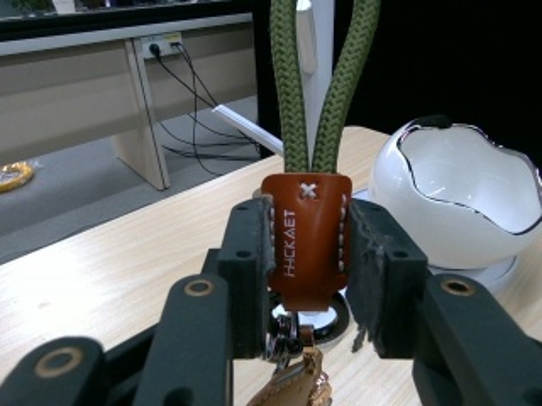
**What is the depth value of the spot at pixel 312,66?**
Approx. 16.6 cm

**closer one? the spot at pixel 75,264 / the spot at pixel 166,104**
The spot at pixel 75,264

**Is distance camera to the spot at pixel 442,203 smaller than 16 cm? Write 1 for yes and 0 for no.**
0

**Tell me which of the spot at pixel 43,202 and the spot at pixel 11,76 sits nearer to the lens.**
The spot at pixel 11,76

